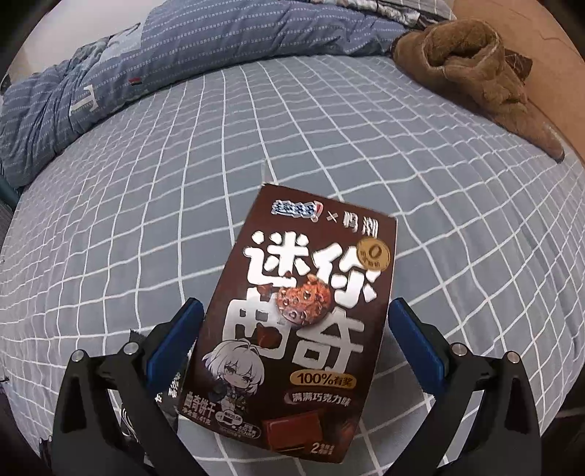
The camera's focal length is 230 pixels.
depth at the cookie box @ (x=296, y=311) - 10.5 cm
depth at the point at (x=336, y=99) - 32.0 cm
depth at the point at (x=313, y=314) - 10.4 cm
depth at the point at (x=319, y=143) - 25.0 cm
